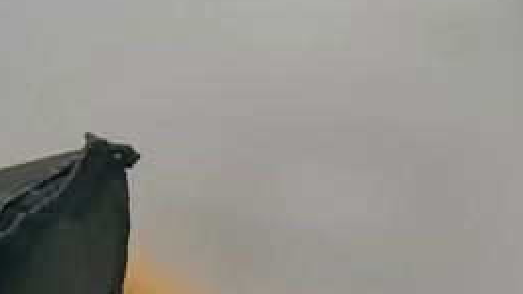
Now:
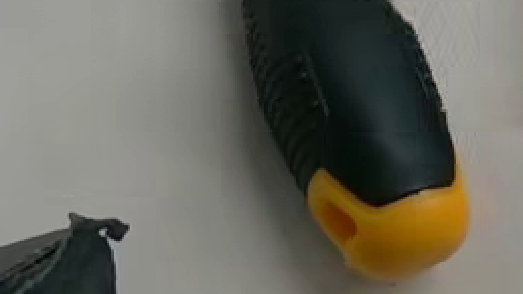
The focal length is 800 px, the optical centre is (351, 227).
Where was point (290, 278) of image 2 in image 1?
out of view
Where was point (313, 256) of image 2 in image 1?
out of view
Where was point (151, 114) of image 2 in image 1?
out of view
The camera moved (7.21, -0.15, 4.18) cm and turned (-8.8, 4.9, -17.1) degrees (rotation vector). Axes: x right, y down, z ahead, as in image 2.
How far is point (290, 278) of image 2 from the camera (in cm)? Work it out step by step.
In image 1: out of view, so can't triangulate
Estimated depth ≈ 12.6 cm
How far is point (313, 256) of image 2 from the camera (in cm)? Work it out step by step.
In image 1: out of view, so can't triangulate
Estimated depth ≈ 12.8 cm
